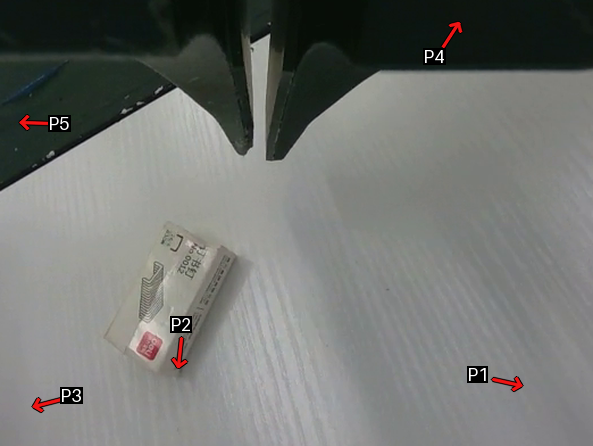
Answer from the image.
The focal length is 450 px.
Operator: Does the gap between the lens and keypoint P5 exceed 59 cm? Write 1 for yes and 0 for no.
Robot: 0
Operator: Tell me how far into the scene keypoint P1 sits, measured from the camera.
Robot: 14 cm
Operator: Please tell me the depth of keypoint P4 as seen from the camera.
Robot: 3 cm
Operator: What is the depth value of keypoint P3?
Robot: 19 cm
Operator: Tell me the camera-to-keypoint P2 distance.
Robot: 17 cm
